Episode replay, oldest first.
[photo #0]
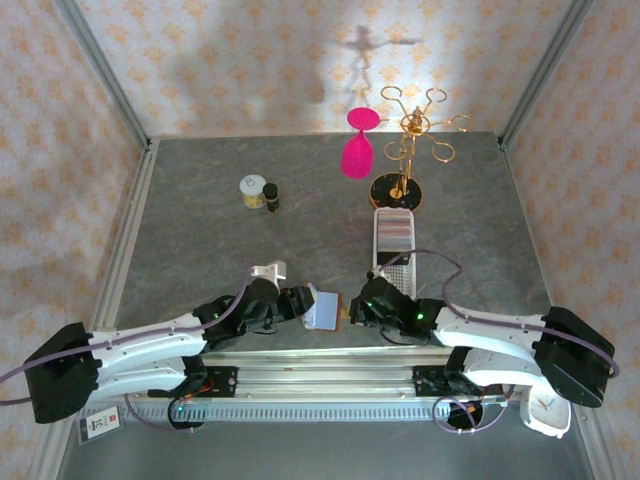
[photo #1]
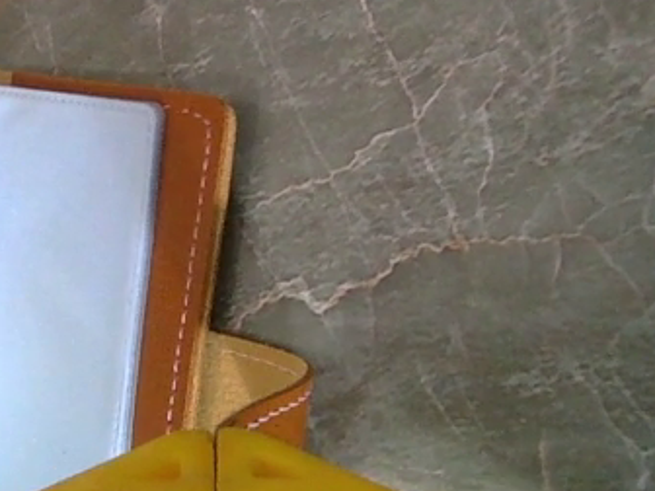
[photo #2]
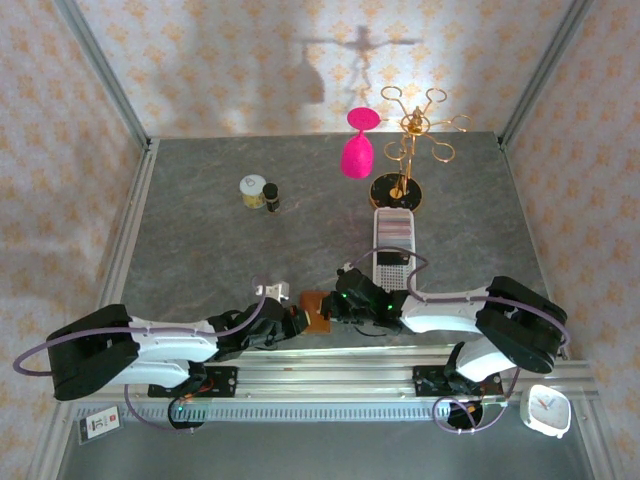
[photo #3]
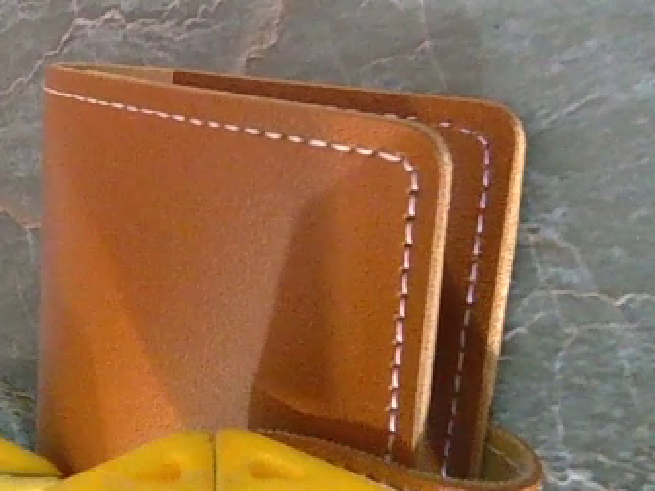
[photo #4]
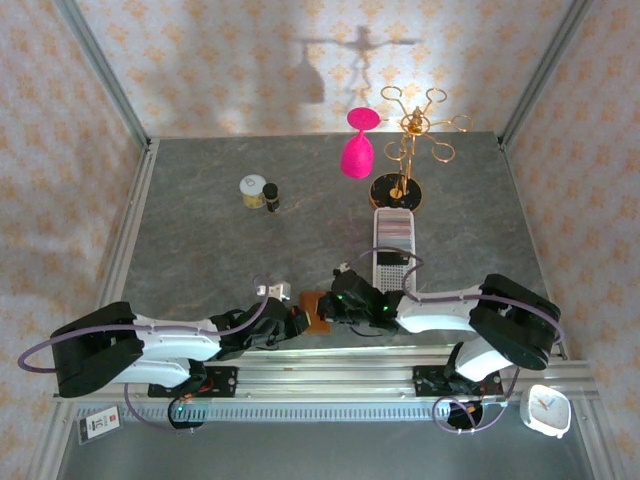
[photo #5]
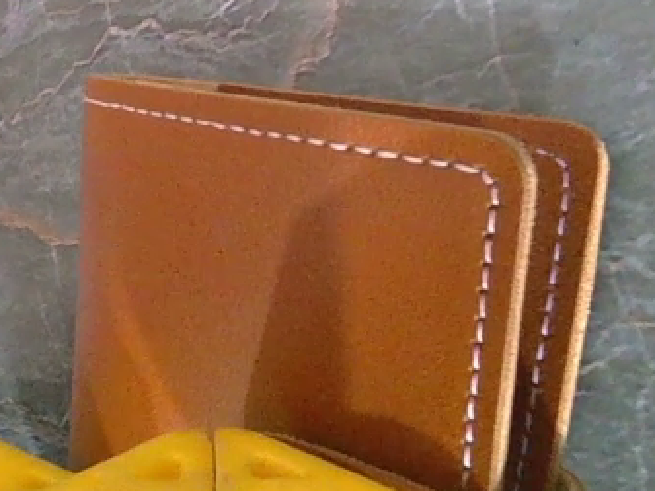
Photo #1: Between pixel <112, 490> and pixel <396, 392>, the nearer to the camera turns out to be pixel <112, 490>.
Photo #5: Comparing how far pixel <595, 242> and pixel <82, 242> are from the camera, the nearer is pixel <595, 242>.
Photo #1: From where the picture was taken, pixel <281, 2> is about 128 millimeters away.
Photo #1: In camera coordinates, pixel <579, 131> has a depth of 111 millimeters.
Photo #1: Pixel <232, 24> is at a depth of 132 millimeters.
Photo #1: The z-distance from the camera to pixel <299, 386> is 129 millimeters.
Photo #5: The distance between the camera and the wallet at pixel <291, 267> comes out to 94 millimeters.
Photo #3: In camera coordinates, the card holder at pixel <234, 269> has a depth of 101 millimeters.
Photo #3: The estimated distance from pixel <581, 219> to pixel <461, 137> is 17 millimeters.
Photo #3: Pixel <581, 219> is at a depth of 95 millimeters.
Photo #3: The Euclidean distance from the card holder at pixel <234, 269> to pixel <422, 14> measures 42 millimeters.
